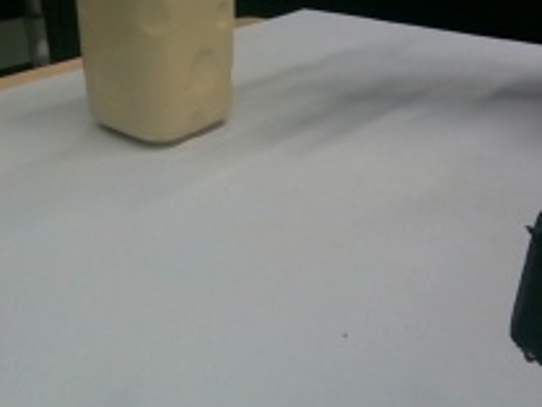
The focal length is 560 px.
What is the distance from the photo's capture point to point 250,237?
283mm

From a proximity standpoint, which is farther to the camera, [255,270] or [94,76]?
[94,76]

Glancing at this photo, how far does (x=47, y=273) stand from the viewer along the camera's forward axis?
0.805 ft

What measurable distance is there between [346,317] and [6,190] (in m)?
0.205

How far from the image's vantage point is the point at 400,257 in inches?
10.84

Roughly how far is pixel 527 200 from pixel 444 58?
0.284 metres

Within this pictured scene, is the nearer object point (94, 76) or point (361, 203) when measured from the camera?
point (361, 203)

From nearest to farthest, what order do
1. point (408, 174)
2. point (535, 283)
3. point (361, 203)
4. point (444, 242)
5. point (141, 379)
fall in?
1. point (535, 283)
2. point (141, 379)
3. point (444, 242)
4. point (361, 203)
5. point (408, 174)

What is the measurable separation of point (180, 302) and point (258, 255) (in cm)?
5.0

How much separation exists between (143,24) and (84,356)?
206 millimetres

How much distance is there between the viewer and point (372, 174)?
1.148 ft

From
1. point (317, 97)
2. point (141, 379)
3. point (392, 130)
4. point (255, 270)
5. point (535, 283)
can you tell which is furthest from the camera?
point (317, 97)

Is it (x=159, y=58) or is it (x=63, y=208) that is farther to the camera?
(x=159, y=58)

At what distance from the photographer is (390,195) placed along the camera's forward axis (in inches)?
12.97

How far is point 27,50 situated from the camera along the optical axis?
70.51 inches

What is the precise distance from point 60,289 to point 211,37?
0.196 m

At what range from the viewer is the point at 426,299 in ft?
0.819

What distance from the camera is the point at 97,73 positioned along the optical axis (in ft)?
1.200

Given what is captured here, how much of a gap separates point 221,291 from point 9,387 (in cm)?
9.4

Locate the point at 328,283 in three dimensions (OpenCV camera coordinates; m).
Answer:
(0.024, 0.035, 0.254)

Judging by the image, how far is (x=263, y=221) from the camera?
29.7cm

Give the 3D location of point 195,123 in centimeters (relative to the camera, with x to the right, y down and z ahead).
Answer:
(-5.2, -5.4, 37.8)

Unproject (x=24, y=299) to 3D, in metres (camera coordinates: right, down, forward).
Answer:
(-0.106, 0.041, 0.229)
